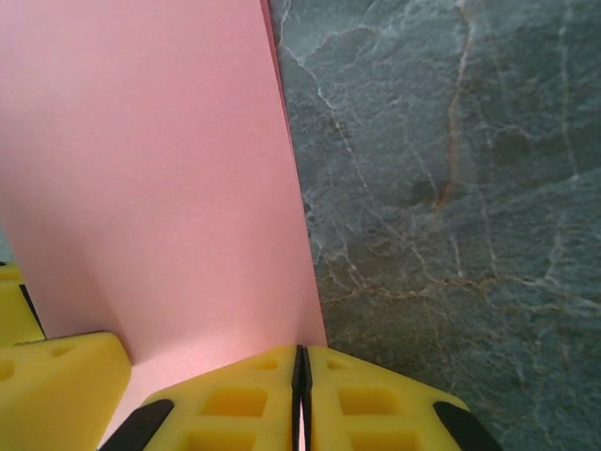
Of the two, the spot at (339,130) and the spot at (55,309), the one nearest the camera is the spot at (339,130).
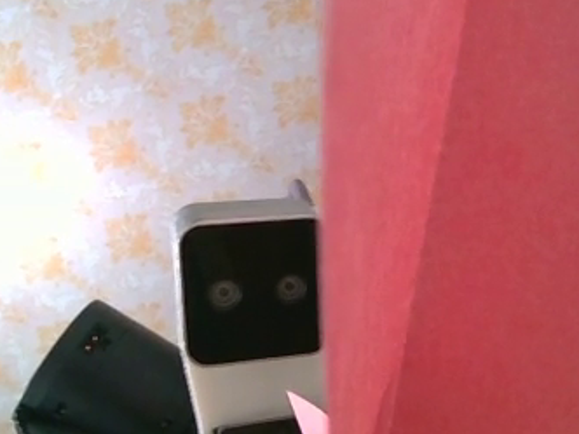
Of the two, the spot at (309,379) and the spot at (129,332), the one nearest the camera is the spot at (309,379).
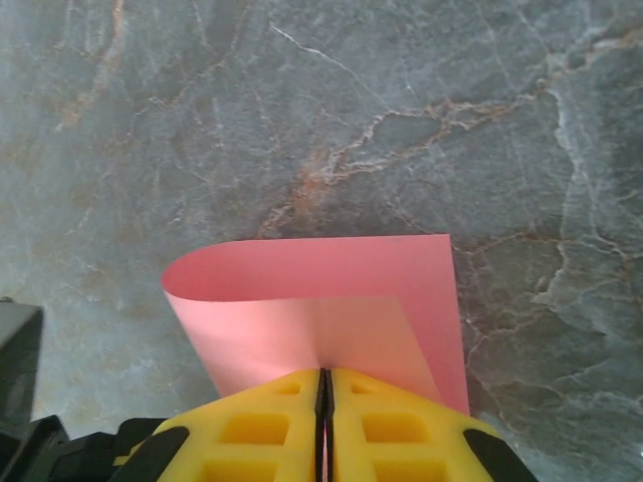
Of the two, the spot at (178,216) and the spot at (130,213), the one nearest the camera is the spot at (178,216).
